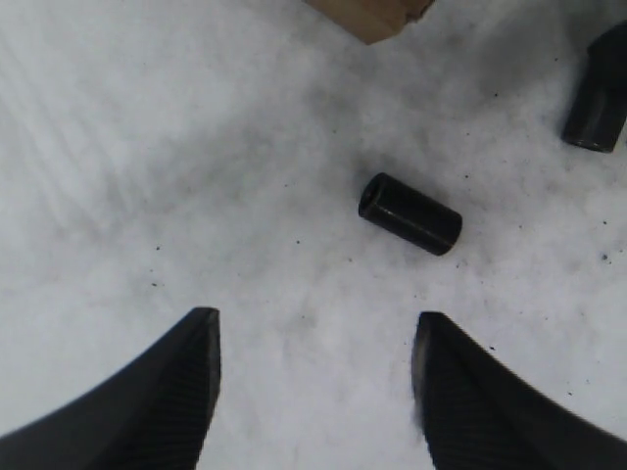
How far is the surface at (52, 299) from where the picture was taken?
~6.6 inches
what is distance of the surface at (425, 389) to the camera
~4.3 inches
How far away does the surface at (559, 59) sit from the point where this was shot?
~6.7 inches
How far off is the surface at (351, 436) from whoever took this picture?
~7.8 inches
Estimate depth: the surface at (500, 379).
~3.4 inches
